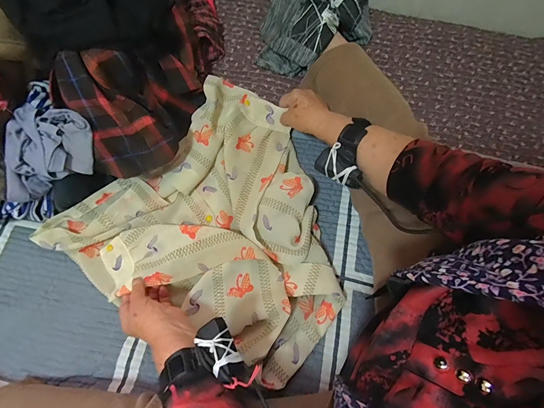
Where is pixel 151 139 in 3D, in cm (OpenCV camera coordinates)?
(-20.2, -10.9, 49.6)

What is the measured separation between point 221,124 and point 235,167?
0.298ft

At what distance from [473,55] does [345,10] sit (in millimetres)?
278

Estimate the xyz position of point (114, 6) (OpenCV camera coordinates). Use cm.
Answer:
(-24.7, -31.0, 46.3)

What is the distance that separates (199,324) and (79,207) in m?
0.30

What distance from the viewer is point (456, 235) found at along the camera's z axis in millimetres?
356

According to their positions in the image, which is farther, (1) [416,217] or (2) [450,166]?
(1) [416,217]

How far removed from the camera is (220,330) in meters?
0.37

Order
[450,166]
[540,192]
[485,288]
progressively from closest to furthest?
1. [485,288]
2. [540,192]
3. [450,166]

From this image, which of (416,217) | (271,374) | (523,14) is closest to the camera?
(416,217)

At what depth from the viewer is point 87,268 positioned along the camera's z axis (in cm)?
52.4

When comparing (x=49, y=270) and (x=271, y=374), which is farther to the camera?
(x=49, y=270)

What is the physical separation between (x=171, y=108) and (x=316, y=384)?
1.808 feet

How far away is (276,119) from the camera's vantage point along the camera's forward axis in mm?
588

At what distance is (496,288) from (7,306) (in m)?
0.71

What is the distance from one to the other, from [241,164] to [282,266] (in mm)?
209

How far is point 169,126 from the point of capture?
509 mm

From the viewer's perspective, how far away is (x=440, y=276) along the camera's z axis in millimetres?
211

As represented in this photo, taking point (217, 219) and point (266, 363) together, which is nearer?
point (266, 363)

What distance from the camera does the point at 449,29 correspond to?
0.63 metres

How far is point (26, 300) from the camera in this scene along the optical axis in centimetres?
52.4

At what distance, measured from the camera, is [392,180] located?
15.67 inches

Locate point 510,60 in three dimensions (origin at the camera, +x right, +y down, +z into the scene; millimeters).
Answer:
(476, -287, 590)
